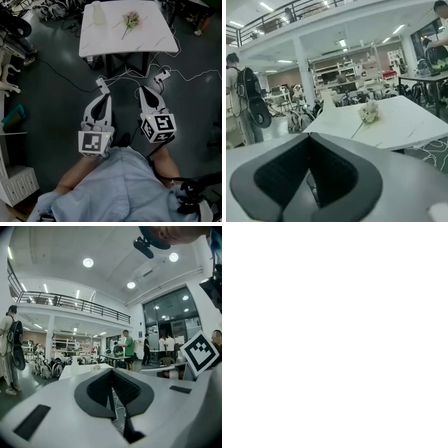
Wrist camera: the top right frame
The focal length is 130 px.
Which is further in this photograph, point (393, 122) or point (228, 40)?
point (228, 40)

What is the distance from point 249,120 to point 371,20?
3.969m

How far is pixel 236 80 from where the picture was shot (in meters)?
1.278

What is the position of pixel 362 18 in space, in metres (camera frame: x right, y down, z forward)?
(0.784, -2.411, 2.797)

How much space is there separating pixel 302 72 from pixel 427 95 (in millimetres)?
2996

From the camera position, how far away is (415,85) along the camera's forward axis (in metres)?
2.537

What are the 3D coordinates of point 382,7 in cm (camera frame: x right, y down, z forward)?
(130.9, -248.8, 246.2)

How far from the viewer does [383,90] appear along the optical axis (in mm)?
3025

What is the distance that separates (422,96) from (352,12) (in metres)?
2.548

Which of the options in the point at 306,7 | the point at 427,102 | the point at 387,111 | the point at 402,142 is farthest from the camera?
the point at 306,7

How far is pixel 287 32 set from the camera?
2917 millimetres

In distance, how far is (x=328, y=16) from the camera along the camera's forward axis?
2607mm

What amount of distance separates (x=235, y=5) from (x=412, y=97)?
22.892 feet

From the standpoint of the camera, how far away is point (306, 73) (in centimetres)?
322.6

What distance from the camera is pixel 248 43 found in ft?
10.165

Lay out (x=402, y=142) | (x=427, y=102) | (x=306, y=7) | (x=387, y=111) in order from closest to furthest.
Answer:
1. (x=402, y=142)
2. (x=387, y=111)
3. (x=427, y=102)
4. (x=306, y=7)

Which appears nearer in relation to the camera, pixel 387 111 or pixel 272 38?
pixel 387 111

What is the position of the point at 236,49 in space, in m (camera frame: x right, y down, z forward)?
(-3.590, -1.994, 3.202)

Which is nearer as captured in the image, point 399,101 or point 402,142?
point 402,142

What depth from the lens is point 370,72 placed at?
3.185m

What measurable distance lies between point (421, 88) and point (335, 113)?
247.6 cm

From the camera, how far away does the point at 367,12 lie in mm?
2542

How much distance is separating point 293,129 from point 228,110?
4.342 ft
